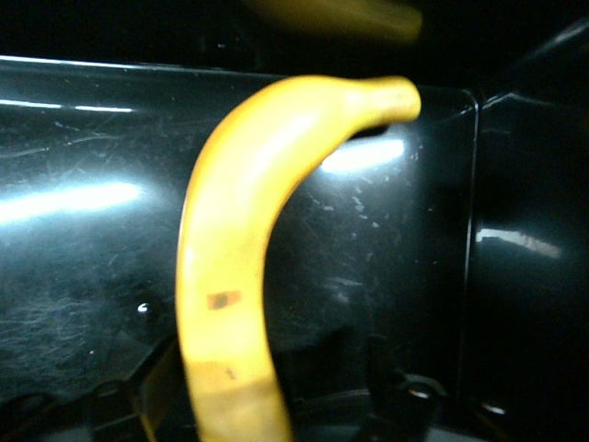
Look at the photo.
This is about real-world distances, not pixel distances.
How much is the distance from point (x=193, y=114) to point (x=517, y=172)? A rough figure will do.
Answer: around 0.14 metres
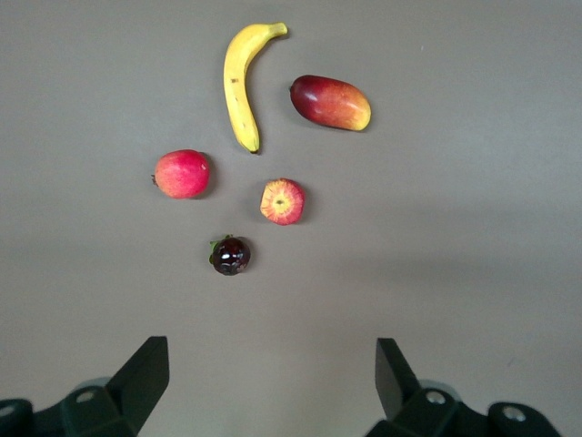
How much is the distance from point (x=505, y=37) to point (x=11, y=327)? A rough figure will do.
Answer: around 0.96 metres
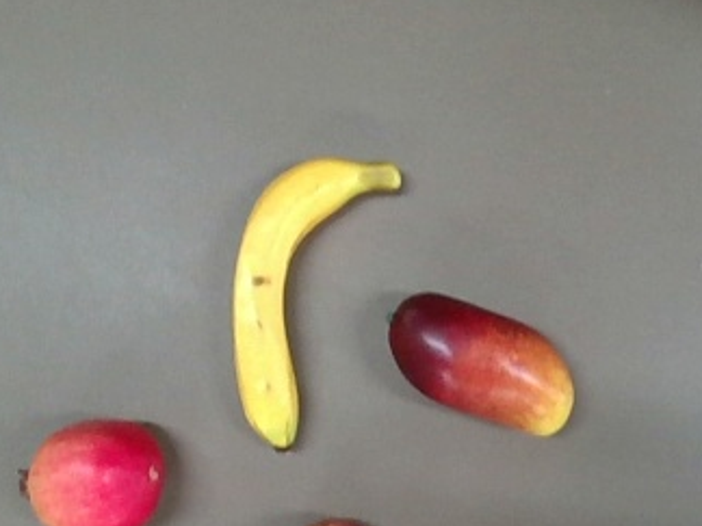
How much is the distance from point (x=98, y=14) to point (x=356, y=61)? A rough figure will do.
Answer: around 0.17 metres
